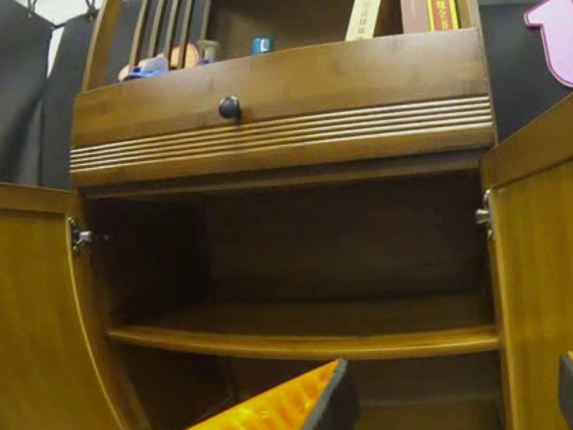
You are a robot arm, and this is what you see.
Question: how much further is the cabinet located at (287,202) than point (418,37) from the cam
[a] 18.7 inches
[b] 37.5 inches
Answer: a

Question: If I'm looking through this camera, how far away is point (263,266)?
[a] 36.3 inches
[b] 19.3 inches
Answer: a

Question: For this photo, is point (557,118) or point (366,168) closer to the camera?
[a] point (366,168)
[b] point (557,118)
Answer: b

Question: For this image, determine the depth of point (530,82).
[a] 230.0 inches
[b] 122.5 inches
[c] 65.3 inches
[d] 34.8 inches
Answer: d

